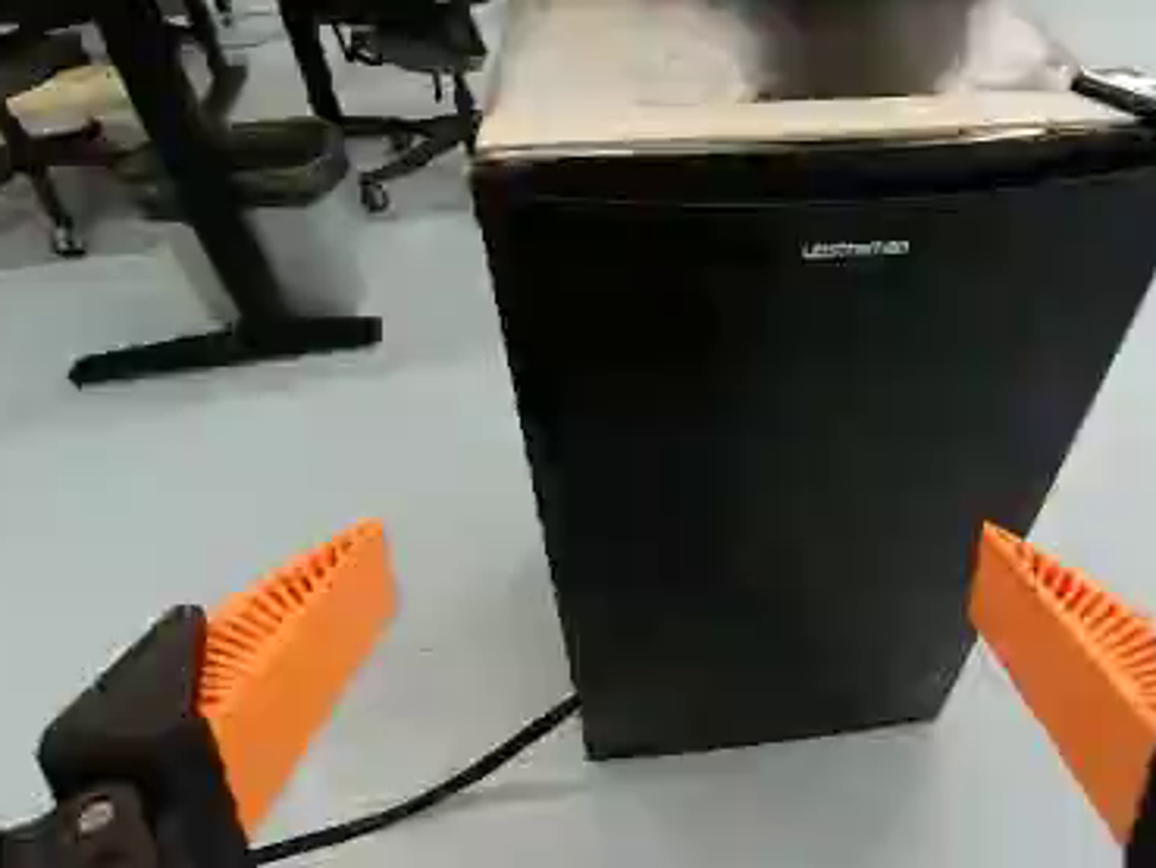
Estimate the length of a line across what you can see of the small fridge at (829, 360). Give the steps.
Actual size ≈ 45.4 cm
Endpoints: (513, 374), (1117, 348)
Size in the image = sqrt((1117 - 513)^2 + (374 - 348)^2) = 605 px
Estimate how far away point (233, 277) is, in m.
1.307
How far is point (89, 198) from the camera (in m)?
1.985
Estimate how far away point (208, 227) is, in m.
1.199
